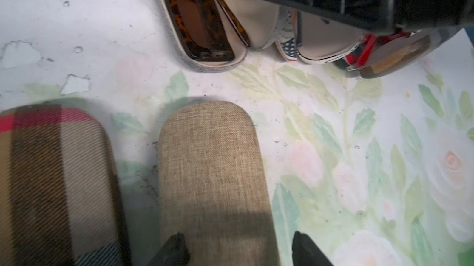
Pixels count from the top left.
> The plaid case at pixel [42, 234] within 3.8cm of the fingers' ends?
No
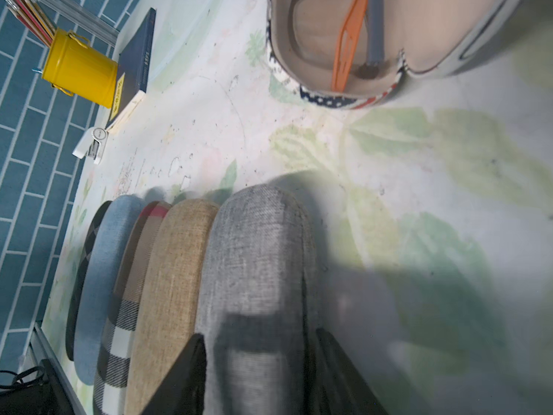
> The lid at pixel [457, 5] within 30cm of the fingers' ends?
Yes
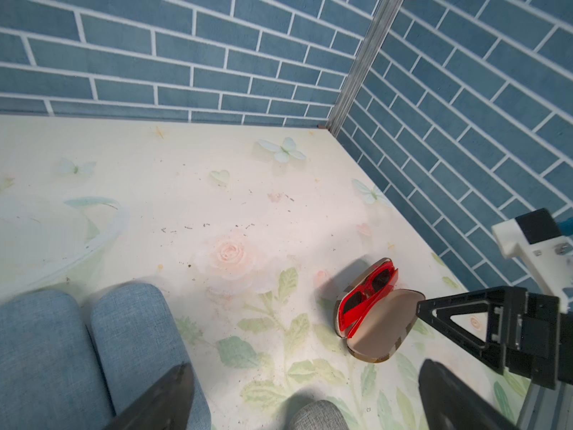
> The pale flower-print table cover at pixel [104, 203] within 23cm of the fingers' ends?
No
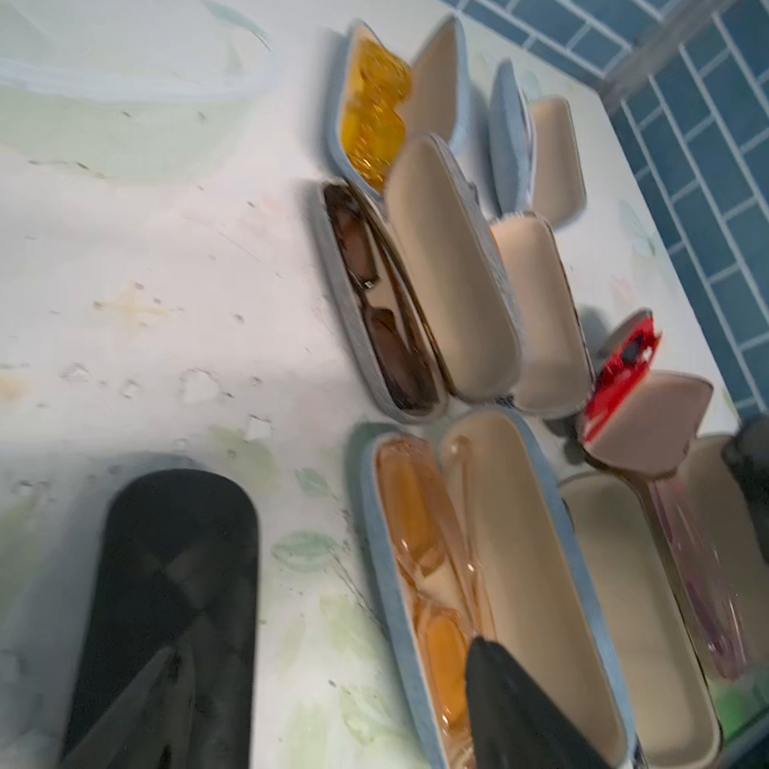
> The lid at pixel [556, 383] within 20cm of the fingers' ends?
No
